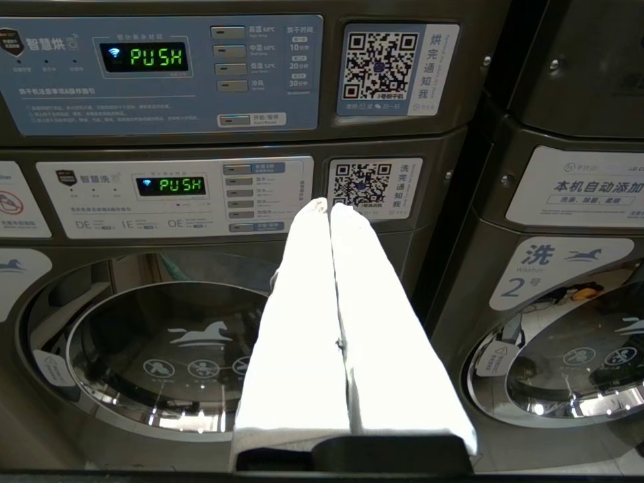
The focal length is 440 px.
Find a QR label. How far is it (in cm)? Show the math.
Location: (382, 51)
Edges: (345, 66), (412, 66)
Apparent size = 412 − 345 = 67 px
Real size ≈ 6.3 cm
Distance = focal length × real size ÷ apparent size = 440 × 6.3 ÷ 67 = 41.4 cm
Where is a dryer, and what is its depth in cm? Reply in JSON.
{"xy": [113, 139], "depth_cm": 42.7}
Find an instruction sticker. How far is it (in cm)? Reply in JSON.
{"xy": [584, 188], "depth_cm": 50.9}
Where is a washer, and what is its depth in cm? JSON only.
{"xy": [569, 323], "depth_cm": 71.9}
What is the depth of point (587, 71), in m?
0.419
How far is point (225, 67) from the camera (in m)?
0.384
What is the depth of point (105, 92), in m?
0.393
